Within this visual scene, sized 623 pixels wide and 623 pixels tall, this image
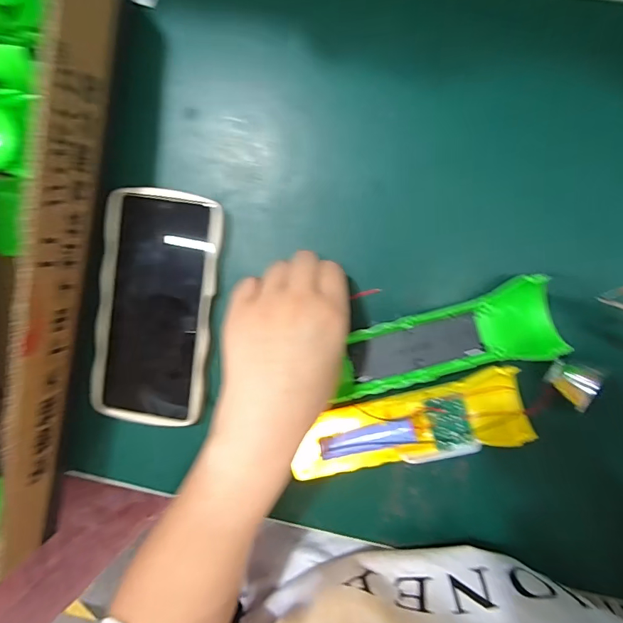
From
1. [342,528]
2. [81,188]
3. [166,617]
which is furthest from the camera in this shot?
[342,528]

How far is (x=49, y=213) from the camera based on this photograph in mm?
253

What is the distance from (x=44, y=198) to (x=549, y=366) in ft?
1.068

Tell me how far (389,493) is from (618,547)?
0.166 meters

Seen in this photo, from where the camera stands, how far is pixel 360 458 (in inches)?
12.13

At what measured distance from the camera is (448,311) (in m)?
0.289

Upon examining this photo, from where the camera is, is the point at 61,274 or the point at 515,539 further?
the point at 515,539

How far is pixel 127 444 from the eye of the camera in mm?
336

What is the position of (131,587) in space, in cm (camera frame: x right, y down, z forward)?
(-11.4, 17.5, 27.3)

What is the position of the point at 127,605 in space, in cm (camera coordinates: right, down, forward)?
(-11.5, 18.5, 27.1)

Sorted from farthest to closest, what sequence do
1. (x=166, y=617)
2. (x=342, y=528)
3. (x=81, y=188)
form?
(x=342, y=528) > (x=81, y=188) > (x=166, y=617)

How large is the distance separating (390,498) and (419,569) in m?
0.047

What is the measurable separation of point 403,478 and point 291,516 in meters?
0.089

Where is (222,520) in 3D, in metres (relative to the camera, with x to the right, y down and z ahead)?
(-0.050, 0.117, 0.242)

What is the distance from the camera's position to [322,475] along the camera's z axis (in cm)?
31.0

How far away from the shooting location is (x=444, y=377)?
0.289 m

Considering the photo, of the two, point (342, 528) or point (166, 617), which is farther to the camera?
point (342, 528)

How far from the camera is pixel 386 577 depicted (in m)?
0.292

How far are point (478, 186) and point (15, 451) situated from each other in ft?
1.914

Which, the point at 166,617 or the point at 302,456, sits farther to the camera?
the point at 302,456

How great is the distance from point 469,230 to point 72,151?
1.740 ft

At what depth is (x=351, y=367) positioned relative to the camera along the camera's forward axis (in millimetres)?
311

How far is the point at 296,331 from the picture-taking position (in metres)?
0.243
